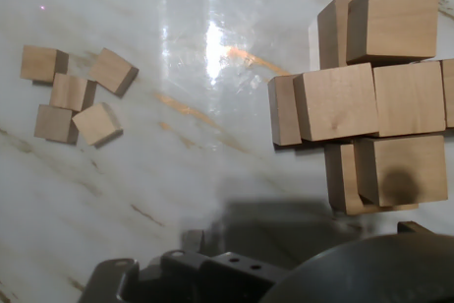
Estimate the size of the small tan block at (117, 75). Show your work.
Real size: about 3.5 cm
Edges: (96, 61), (129, 83)
Size in pixels = sqrt((129 - 96)^2 + (83 - 61)^2) = 40 px
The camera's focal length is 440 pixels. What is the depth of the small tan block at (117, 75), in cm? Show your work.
Distance = focal length * real size / size in pixels = 440 * 3.5 / 40 = 38.5 cm
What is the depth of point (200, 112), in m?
0.427
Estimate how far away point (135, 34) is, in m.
0.425
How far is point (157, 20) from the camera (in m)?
0.425
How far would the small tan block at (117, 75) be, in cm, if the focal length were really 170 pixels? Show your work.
Distance = focal length * real size / size in pixels = 170 * 3.5 / 40 = 14.9 cm
